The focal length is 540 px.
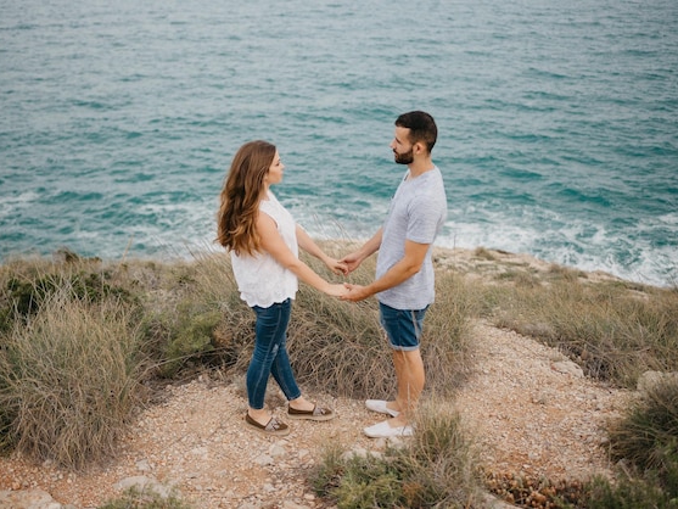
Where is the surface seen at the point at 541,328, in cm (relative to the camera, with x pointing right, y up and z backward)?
(251, -91, -671)

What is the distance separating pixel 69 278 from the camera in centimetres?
571

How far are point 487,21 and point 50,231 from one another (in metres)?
47.8

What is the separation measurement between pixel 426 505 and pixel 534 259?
13284mm

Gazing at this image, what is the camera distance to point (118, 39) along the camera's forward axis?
47904mm

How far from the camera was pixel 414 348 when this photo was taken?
432 cm

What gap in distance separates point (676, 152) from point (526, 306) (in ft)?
69.8

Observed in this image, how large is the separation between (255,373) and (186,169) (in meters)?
21.4

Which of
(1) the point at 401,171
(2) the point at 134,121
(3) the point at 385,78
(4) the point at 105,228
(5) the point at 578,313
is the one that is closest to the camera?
(5) the point at 578,313

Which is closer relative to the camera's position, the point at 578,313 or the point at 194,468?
the point at 194,468

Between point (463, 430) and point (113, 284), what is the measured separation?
16.9 ft

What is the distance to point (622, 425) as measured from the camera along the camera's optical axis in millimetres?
4133

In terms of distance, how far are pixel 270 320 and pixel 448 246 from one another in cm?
1418

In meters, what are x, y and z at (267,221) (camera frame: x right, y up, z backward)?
(-0.52, 0.24, -3.86)

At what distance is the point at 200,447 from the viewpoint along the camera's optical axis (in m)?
4.46

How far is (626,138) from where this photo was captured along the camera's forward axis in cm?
2620

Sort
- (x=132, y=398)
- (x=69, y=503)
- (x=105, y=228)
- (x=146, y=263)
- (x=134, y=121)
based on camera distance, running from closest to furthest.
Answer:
(x=69, y=503), (x=132, y=398), (x=146, y=263), (x=105, y=228), (x=134, y=121)

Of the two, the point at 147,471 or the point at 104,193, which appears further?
the point at 104,193

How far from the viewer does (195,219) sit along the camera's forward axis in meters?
19.8

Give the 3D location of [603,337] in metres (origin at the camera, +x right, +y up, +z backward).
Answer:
(2.98, -0.94, -6.12)

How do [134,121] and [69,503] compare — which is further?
[134,121]

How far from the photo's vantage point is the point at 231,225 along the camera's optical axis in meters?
3.90

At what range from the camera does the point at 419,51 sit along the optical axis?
144 feet
